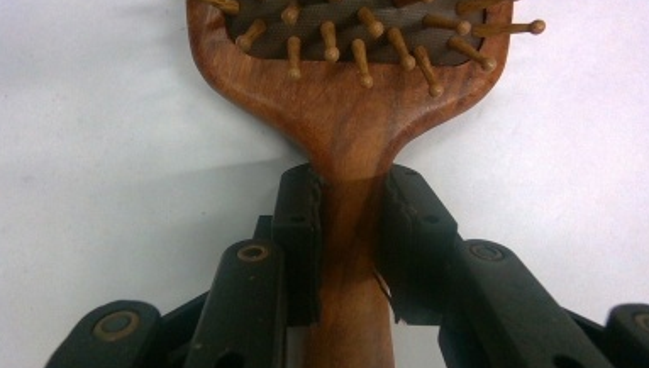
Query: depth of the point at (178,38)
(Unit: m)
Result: 0.100 meters
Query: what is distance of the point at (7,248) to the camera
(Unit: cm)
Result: 9.8 centimeters
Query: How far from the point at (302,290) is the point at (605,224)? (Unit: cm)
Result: 10.8 centimeters
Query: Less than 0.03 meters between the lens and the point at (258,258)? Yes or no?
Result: No
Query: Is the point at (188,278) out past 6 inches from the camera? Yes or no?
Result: No
